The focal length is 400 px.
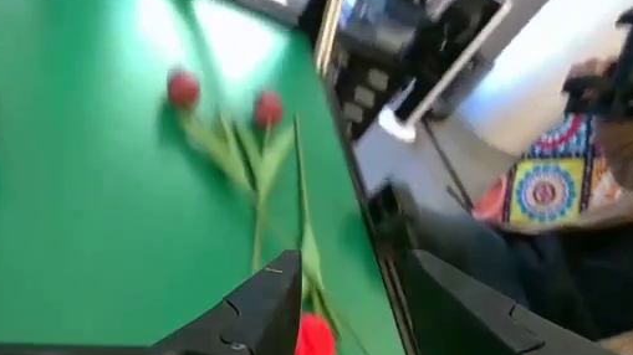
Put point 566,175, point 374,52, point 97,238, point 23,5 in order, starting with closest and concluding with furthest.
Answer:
point 97,238 < point 23,5 < point 374,52 < point 566,175

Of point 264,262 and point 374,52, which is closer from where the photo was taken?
point 264,262

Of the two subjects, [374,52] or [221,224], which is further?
[374,52]

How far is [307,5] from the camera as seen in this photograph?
709 mm

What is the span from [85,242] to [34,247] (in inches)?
1.15

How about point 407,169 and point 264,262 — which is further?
point 407,169

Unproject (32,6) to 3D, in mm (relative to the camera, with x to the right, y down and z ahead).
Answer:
(-283, -171, 400)

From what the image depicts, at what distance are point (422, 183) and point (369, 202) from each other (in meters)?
2.097

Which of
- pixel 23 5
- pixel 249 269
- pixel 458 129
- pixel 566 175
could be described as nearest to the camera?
pixel 249 269

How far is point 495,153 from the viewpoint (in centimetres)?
335.3

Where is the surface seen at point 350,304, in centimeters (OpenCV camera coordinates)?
(2.9, 11.1, 34.7)

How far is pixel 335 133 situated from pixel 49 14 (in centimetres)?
34.0

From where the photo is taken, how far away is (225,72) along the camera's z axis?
498 millimetres

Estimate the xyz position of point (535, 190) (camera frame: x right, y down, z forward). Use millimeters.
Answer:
(1019, 63, 1895)

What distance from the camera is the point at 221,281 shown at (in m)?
0.300

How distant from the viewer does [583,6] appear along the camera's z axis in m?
2.892

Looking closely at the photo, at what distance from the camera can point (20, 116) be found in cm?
30.8

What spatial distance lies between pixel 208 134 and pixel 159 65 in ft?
0.398

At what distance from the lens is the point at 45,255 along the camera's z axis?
0.813 feet

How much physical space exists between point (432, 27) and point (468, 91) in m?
2.488

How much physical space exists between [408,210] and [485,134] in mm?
3309

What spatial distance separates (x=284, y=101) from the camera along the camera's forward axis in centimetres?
52.4

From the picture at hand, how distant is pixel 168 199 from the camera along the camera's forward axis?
325mm
